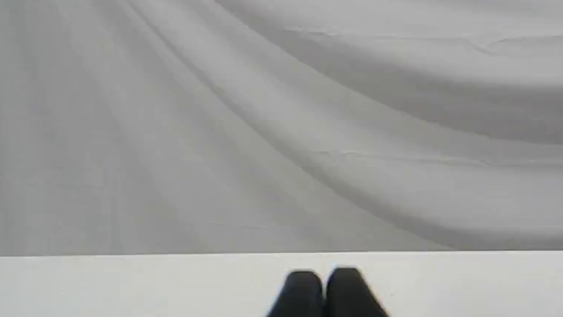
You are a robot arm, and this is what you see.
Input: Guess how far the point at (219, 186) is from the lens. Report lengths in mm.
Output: 1229 millimeters
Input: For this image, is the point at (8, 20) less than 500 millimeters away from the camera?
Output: No
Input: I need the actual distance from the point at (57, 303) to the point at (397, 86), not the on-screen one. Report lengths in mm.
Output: 716 millimeters
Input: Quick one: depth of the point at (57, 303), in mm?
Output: 647 millimeters
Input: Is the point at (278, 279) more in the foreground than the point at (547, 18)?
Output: Yes
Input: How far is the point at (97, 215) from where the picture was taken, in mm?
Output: 1188 millimeters
